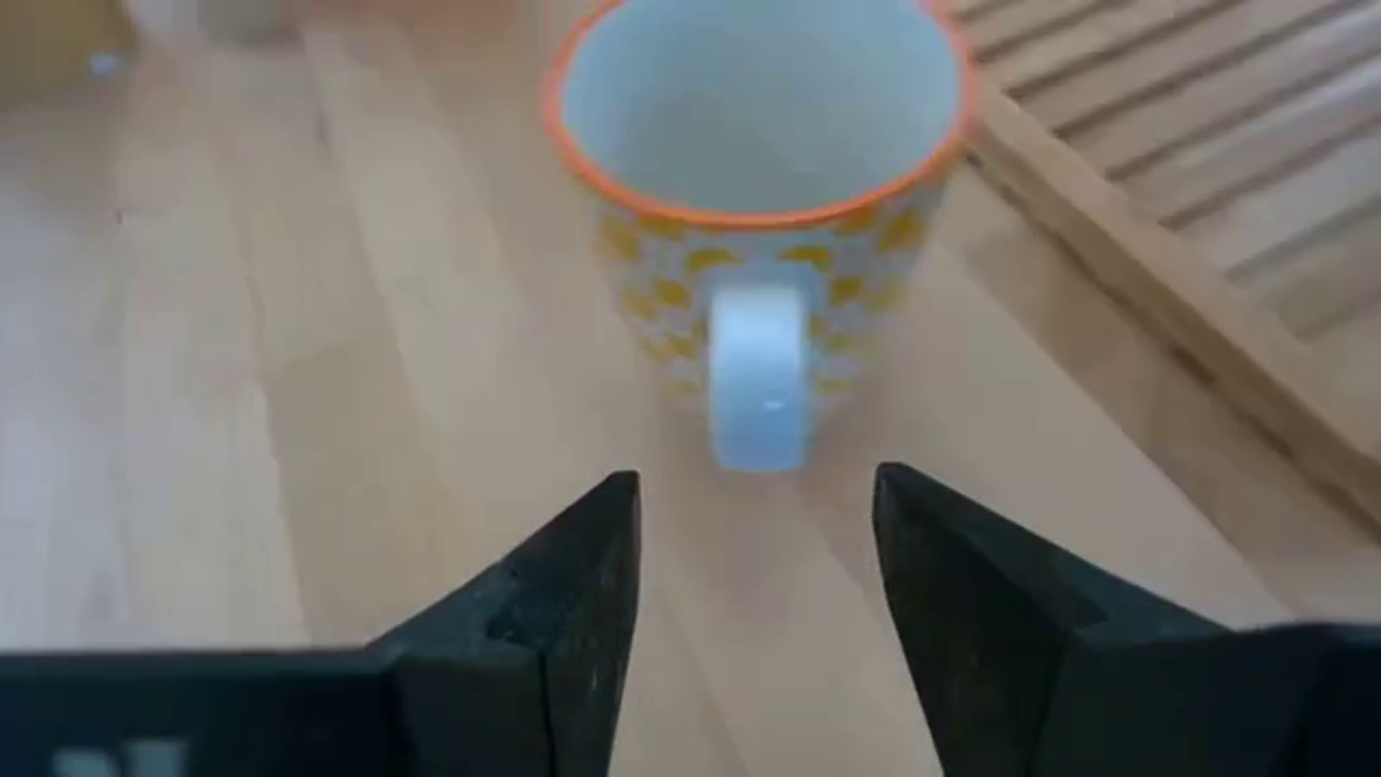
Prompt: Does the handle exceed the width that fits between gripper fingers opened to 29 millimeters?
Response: Nope.

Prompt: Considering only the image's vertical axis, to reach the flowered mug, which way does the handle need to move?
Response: Up.

